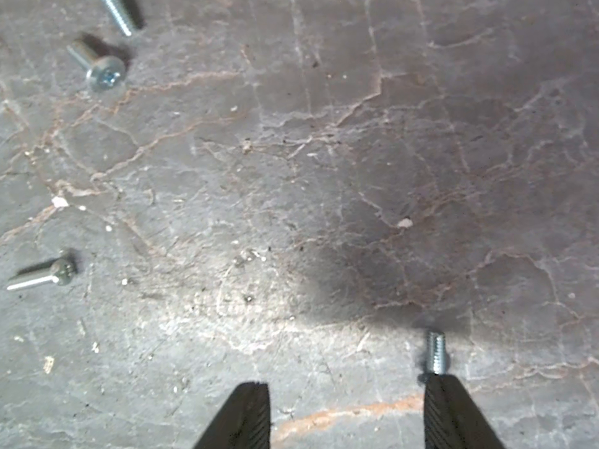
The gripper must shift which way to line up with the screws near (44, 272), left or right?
left
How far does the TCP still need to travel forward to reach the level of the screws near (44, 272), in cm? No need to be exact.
about 4 cm
